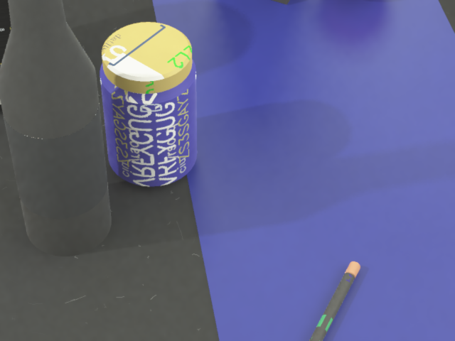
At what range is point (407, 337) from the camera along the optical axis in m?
0.679

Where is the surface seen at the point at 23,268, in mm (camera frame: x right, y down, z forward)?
(-139, 67, 715)

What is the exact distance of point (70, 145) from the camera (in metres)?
0.647

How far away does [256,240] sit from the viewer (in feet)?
2.405

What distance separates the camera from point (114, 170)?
2.516ft

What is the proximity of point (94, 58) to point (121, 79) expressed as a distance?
0.179 m

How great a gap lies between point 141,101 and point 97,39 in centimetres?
19.9

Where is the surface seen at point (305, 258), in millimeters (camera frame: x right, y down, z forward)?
(54, 61, 722)

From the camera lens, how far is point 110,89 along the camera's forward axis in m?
0.706

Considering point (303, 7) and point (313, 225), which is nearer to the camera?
point (313, 225)

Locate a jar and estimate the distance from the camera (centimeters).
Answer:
(149, 104), 69.9 centimeters

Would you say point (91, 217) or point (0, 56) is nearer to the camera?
point (91, 217)

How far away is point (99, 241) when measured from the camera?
0.728 m

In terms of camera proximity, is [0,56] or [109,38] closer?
[109,38]

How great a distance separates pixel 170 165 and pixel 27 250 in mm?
116

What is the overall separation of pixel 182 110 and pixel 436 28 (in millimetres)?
285

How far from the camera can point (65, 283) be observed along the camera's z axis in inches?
27.80

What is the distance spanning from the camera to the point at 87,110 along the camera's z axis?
639 millimetres
